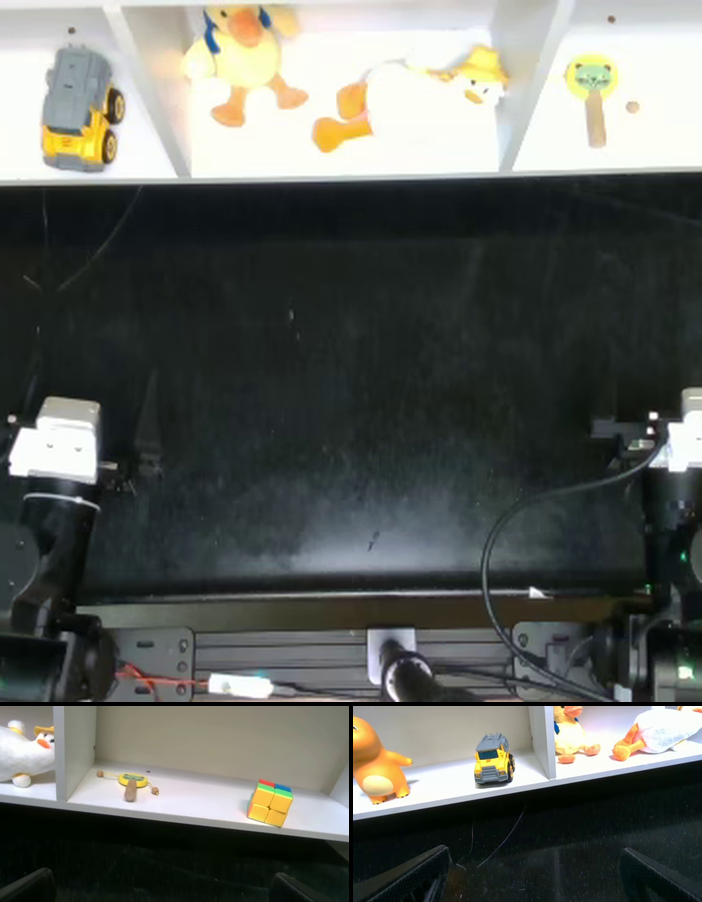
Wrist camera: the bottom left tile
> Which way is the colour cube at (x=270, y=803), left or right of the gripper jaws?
right
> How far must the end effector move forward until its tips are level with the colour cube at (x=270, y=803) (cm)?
21.0 centimeters
